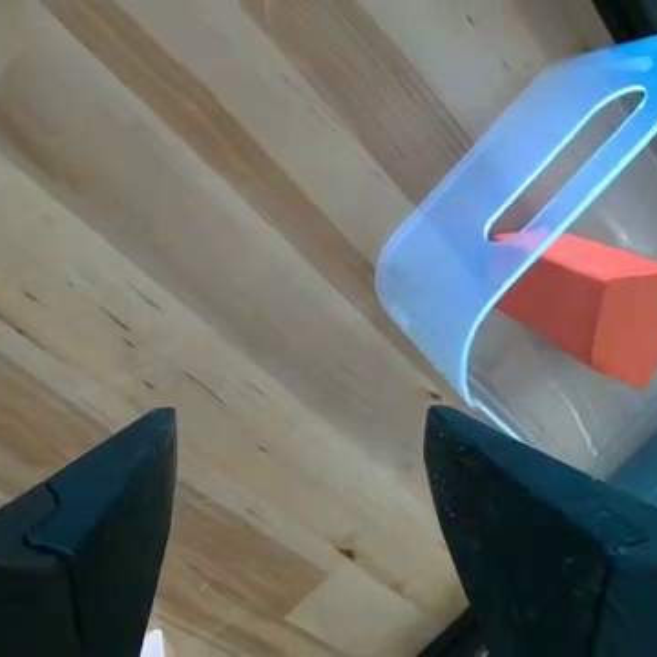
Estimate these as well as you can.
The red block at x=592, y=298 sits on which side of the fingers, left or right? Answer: Right.
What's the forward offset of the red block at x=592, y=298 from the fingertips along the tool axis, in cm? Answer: Roughly 9.5 cm.
